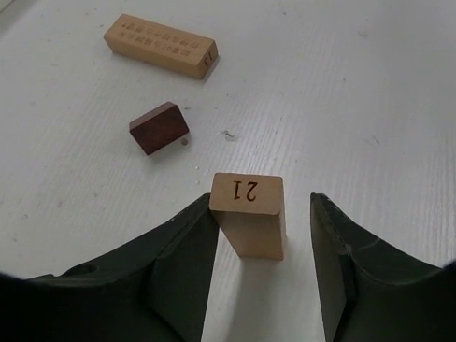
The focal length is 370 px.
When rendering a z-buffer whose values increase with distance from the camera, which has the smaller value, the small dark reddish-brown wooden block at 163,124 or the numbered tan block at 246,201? The numbered tan block
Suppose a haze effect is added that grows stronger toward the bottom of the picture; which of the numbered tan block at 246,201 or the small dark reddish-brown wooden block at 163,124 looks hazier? The numbered tan block
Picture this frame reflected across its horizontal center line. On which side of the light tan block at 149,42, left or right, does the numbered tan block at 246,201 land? Right
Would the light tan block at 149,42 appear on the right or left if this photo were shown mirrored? Right
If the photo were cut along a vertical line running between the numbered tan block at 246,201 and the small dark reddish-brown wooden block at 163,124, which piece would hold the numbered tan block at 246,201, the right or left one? Right
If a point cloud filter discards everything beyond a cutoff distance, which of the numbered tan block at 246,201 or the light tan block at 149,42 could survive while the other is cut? The numbered tan block
